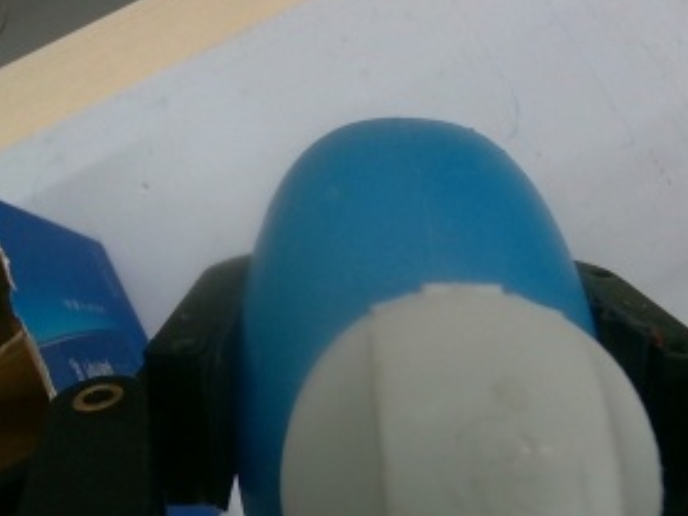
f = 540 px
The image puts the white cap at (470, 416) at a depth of 2 inches.
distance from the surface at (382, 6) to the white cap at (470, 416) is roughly 19 inches
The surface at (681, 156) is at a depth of 18 inches.
